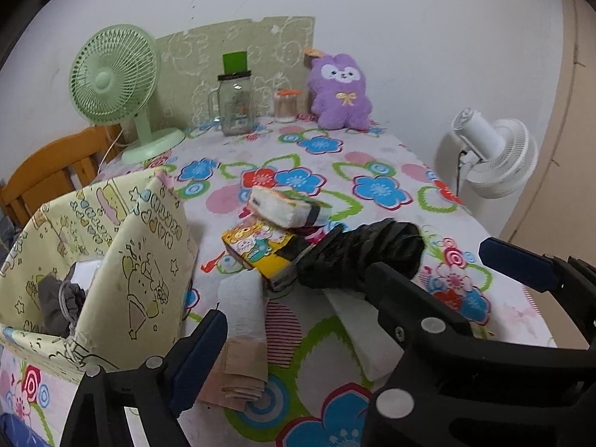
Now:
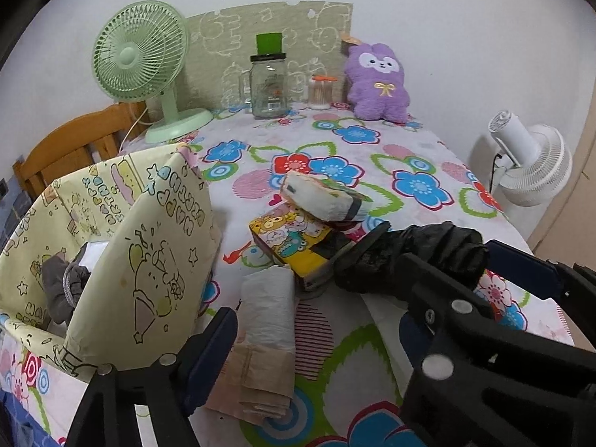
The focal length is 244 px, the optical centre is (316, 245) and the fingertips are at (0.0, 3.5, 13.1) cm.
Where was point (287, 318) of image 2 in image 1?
[258, 313]
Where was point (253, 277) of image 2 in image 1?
[227, 281]
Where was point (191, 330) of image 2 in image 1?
[176, 332]
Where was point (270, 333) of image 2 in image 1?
[243, 327]
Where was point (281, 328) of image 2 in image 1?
[253, 322]
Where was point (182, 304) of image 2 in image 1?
[167, 308]
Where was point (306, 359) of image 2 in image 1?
[278, 349]
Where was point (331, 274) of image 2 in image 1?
[295, 275]
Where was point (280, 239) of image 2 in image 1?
[248, 247]
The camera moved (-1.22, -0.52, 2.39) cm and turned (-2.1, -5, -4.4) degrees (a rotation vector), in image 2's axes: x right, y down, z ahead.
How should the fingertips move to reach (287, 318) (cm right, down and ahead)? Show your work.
Same point in image 1: (258, 313)
Lens distortion: small
Without the rotation = (258, 313) rotated by (2.1, 5, 4.4) degrees = (276, 299)
Disparity in y = 299 - 318 = -19 px
Pixels from centre = 299 - 245 = 54 px
Depth = (focal length * move down - pixels from centre * move ahead) / disparity = (244 * (-0.52) - 54 * 2.39) / (-19) = (-126.88 - 129.06) / (-19) = -255.94 / (-19) = 13.5 cm
Right of the camera ~ -1.7 cm
Down from the camera ~ 4.2 cm
From the fingertips = (right, down, depth) - fingertips = (-1.7, 4.2, 13.5) - (0.0, 3.5, 13.1) = (-1.7, 0.7, 0.4) cm
Would closing now pinch that exact spot? yes
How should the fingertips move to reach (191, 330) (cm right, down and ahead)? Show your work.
Same point in image 1: (176, 332)
Lens distortion: too large to triangulate
Estimated depth ~ 14.1 cm
Right of the camera ~ -8.4 cm
Down from the camera ~ 5.7 cm
From the fingertips = (right, down, depth) - fingertips = (-8.4, 5.7, 14.1) - (0.0, 3.5, 13.1) = (-8.4, 2.2, 1.0) cm
Would closing now pinch that exact spot? no
